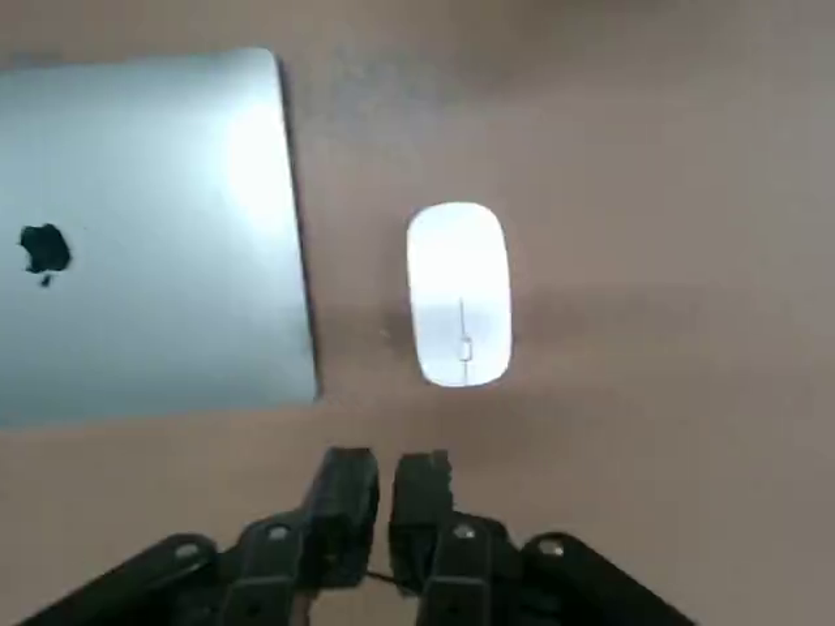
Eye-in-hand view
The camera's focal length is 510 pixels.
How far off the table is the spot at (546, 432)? ~0.0cm
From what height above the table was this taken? ~31.3cm
